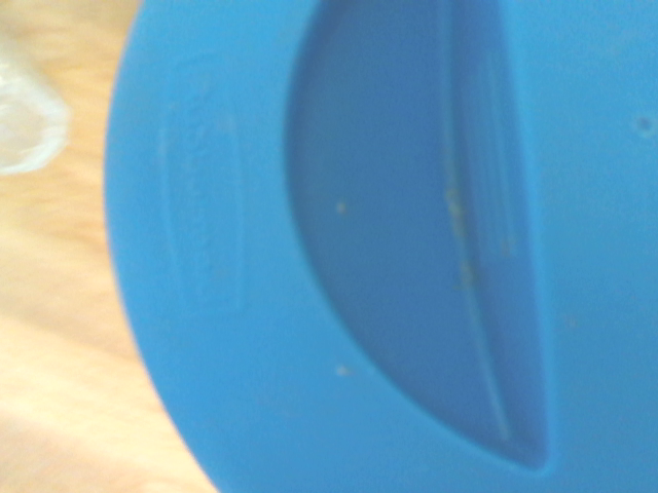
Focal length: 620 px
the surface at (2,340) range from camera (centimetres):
38.7
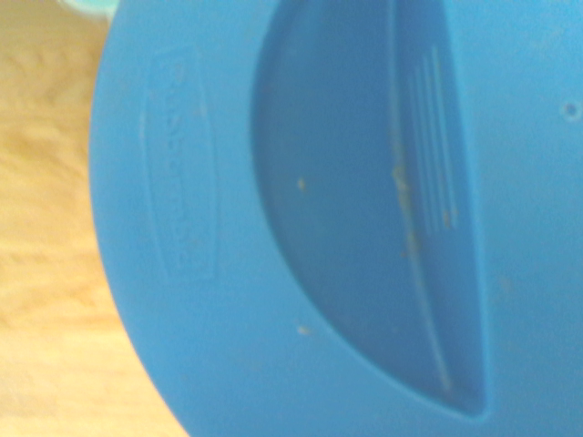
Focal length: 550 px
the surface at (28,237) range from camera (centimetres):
35.6
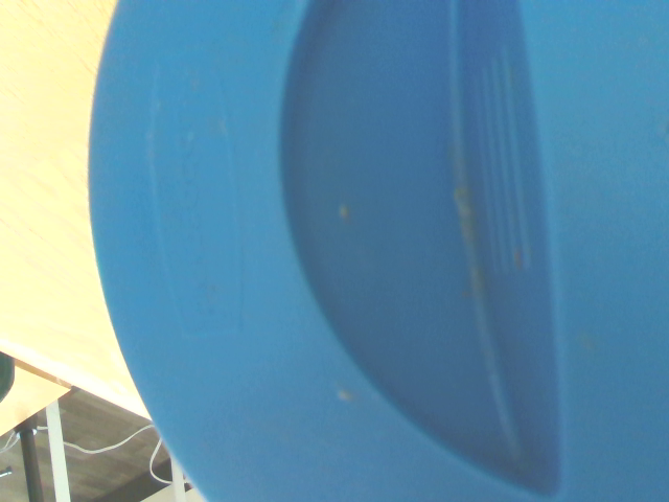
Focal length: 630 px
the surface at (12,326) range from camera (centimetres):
43.6
